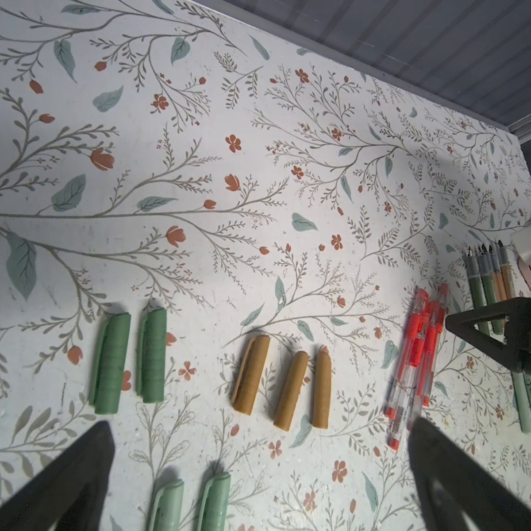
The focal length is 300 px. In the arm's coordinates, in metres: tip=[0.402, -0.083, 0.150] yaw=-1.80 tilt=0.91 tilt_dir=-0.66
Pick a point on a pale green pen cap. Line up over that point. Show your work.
Pale green pen cap: at (166, 513)
Going straight down, the gripper lands at: (168, 402)
Offset right in the picture ~ 0.002 m
Offset up in the picture ~ -0.059 m
Picture right, in the arm's axes = (cos(yaw), sin(yaw)) = (cos(-1.80), sin(-1.80)) = (-0.227, -0.974)
Picture up, in the arm's axes = (-sin(yaw), cos(yaw)) = (0.974, -0.227)
Move = offset right * picture right + offset up * picture up = 0.002 * (-0.227, -0.974) + (-0.059) * (0.974, -0.227) = (-0.058, 0.011) m
Goal = tip + move = (0.402, -0.083) + (-0.058, 0.011) = (0.344, -0.072) m
Distance to move = sqrt((-0.058)**2 + 0.011**2) = 0.059 m
Lined up before the move (within 0.02 m)? 0.059 >= 0.02, so no
